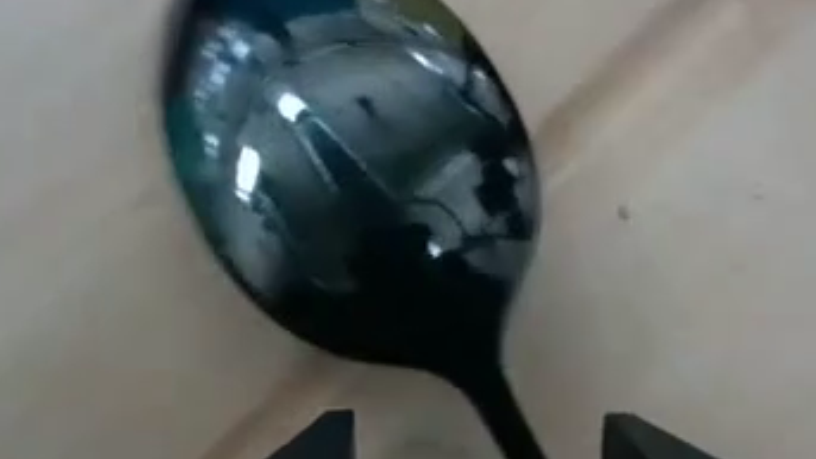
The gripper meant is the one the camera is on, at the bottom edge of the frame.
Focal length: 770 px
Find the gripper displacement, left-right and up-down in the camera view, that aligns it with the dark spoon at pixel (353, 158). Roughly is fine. left by 2 centimetres, then up by 4 centimetres
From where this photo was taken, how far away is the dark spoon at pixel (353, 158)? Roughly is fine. approx. 9 centimetres
